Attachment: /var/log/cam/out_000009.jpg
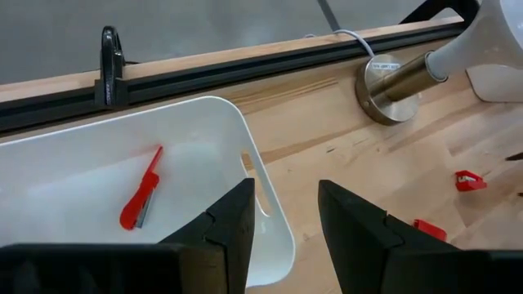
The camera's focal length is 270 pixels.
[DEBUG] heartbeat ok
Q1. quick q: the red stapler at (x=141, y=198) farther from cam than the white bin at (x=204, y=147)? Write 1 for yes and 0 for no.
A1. 0

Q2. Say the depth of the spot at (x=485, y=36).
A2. 0.23 meters

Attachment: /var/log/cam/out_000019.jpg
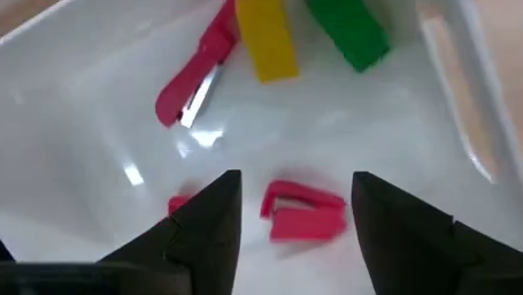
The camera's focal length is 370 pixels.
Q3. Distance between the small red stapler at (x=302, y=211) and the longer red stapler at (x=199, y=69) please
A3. 0.08 meters

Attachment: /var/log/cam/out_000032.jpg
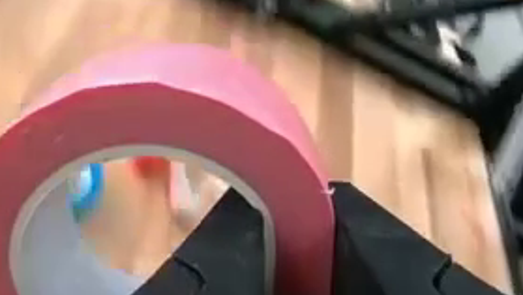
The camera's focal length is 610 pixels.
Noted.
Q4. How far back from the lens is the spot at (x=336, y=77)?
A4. 0.69 meters

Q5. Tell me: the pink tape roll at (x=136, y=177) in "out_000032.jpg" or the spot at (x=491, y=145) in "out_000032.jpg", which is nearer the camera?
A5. the pink tape roll at (x=136, y=177) in "out_000032.jpg"

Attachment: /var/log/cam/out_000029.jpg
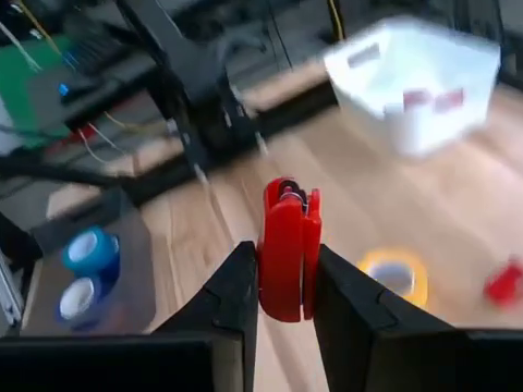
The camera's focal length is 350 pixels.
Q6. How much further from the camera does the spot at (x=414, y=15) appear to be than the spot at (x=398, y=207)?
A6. 2.08 meters

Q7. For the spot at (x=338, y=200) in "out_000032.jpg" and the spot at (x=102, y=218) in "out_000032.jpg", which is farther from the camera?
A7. the spot at (x=102, y=218) in "out_000032.jpg"

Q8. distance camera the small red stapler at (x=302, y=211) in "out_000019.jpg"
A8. 0.18 meters

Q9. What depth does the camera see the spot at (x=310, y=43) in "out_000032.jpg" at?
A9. 0.71 meters

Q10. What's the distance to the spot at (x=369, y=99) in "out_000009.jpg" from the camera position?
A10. 0.34 meters

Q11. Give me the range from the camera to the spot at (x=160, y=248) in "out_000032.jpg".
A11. 0.45 meters

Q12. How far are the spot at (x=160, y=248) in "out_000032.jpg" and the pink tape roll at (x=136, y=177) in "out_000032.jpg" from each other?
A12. 0.06 meters

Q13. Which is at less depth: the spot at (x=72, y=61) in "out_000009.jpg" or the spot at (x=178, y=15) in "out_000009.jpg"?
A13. the spot at (x=72, y=61) in "out_000009.jpg"

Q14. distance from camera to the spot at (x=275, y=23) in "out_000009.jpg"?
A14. 1.49 meters

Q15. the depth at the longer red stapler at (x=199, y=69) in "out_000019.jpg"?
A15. 0.17 meters

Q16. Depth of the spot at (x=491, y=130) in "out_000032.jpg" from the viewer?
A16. 0.76 meters

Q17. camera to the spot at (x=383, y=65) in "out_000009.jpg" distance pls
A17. 0.36 meters

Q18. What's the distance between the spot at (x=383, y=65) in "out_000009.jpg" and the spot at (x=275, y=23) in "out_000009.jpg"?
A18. 1.29 meters

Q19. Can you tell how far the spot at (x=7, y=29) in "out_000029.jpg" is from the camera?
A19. 2.69 meters

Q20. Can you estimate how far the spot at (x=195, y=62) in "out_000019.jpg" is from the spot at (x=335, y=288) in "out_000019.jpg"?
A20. 0.14 meters

